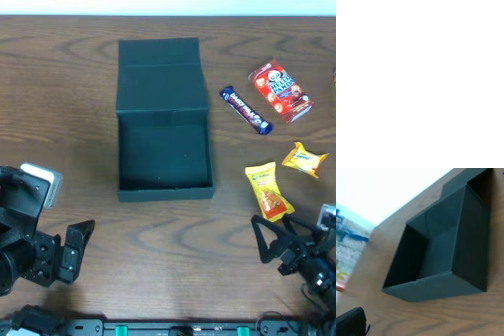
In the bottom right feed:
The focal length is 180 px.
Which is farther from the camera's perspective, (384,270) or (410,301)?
(384,270)

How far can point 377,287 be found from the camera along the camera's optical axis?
0.618 metres

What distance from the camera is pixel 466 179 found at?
49.8 centimetres

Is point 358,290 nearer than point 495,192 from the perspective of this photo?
No

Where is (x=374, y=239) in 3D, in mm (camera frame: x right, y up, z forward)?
(-241, 68, 1005)

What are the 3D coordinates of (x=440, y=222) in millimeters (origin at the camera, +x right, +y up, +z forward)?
(49, 68, 414)

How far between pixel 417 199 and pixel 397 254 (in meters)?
0.419

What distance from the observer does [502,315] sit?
0.716 feet

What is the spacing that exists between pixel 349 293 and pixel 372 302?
12.07 inches

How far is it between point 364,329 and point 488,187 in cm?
39.5

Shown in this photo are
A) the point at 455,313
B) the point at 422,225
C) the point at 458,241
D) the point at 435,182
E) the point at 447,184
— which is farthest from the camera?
the point at 435,182

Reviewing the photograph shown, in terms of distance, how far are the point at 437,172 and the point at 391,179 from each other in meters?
0.219

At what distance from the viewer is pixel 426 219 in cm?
42.0

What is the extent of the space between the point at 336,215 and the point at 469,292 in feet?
3.246

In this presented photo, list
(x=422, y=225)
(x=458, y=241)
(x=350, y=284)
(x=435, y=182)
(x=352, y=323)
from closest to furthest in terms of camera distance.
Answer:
(x=352, y=323)
(x=458, y=241)
(x=422, y=225)
(x=435, y=182)
(x=350, y=284)

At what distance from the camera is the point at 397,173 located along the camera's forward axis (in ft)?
2.467

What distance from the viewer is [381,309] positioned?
50.8cm

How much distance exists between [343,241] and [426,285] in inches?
35.04

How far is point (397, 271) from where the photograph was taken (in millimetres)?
402

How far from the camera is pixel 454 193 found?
334 millimetres

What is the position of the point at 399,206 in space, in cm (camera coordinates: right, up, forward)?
(-9.8, 23.1, 92.0)

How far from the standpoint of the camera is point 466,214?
0.930 feet

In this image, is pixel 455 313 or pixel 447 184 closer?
pixel 455 313
